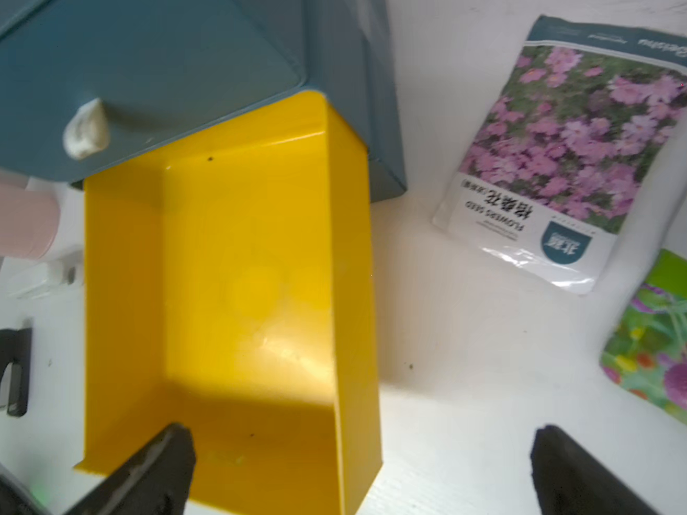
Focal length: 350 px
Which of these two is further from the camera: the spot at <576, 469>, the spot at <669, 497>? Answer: the spot at <669, 497>
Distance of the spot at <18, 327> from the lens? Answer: around 19.9 inches
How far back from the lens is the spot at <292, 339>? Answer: around 9.3 inches
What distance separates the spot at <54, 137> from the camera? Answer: around 6.9 inches
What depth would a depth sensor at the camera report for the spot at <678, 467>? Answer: around 7.6 inches
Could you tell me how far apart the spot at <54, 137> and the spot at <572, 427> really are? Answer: around 12.7 inches
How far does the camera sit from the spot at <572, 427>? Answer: around 8.5 inches
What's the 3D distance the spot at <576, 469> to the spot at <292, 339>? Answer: around 7.1 inches
